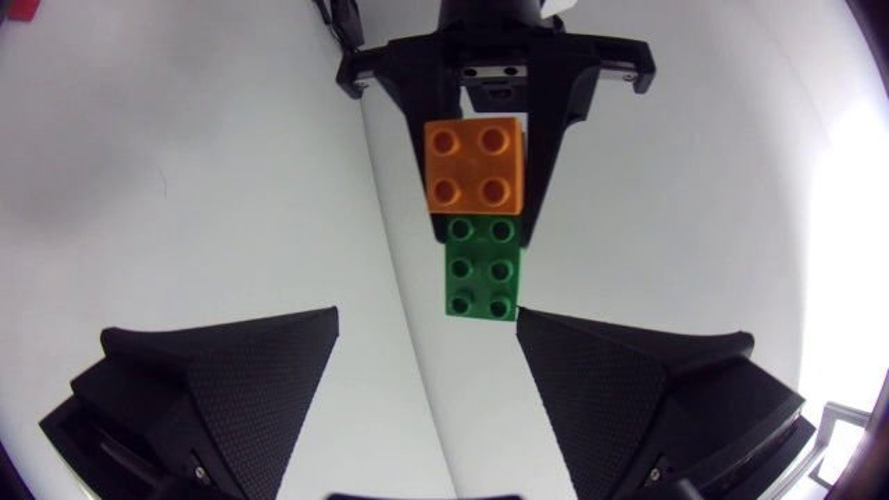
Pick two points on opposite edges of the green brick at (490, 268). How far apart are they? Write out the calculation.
Physical size: about 3.0 cm
Opposite edges: (446, 266), (520, 270)
Apparent size = sqrt((520 - 446)^2 + (270 - 266)^2) = 74 px
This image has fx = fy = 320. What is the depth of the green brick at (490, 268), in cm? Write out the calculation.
Distance from the camera = focal length * physical size / apparent size = 320 * 3.0 / 74 = 13.0 cm
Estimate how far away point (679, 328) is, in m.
0.55
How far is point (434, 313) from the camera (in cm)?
68.7
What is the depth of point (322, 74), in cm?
57.0
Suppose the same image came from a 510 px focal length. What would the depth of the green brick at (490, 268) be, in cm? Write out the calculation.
Distance from the camera = focal length * physical size / apparent size = 510 * 3.0 / 74 = 20.7 cm
